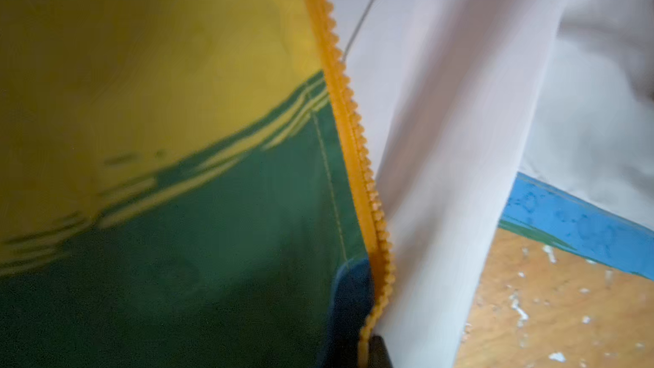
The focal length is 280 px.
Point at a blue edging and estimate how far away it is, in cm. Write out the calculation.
Position in the image: (600, 232)
Opposite edges: (625, 271), (642, 226)
Size in pixels = √((642 − 625)² + (271 − 226)²) = 48 px
Real size ≈ 2.3 cm
Depth = focal length × real size ÷ size in pixels = 280 × 2.3 ÷ 48 = 13.4 cm
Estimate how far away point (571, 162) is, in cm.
12.4
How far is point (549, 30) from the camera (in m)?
0.10
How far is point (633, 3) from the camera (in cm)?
11.1
